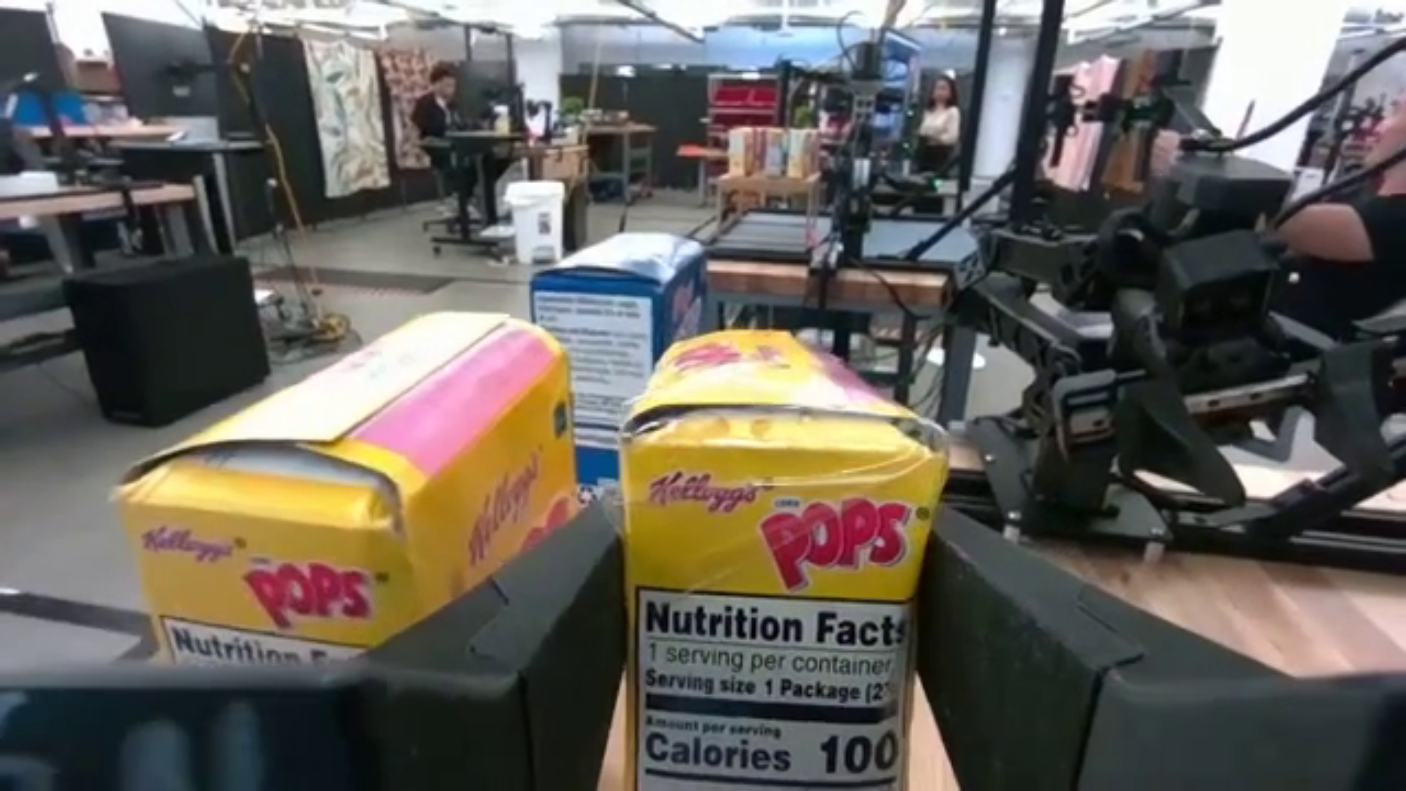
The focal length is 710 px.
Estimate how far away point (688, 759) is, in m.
0.091
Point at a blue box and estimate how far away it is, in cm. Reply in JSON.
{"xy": [618, 297], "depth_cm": 20.9}
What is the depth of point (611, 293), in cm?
20.9
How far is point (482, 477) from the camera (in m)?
0.110
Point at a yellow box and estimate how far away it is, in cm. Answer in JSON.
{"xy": [335, 508], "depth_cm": 8.6}
